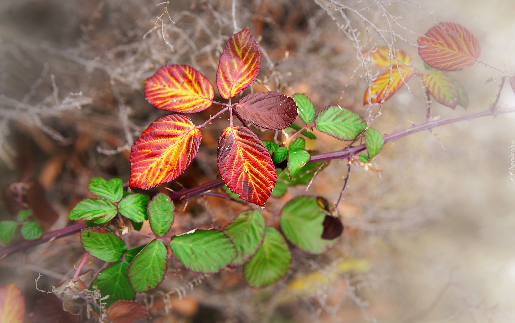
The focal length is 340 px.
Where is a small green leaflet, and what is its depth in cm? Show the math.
Pixel: (204, 250)
Edge pixels: (170, 246), (235, 253)
Size in pixels = sqrt((235 - 170)**2 + (253 - 246)**2) = 65 px
True size ~ 4.2 cm
Depth = focal length * true size / size in pixels = 340 * 4.2 / 65 = 22.0 cm
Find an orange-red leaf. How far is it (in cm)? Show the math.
Pixel: (245, 165)
Edge pixels: (227, 127), (263, 204)
Size in pixels = sqrt((263 - 227)**2 + (204 - 127)**2) = 85 px
True size ~ 4.8 cm
Depth = focal length * true size / size in pixels = 340 * 4.8 / 85 = 19.2 cm
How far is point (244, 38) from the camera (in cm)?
19.6
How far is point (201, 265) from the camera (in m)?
0.21
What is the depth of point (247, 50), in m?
0.20
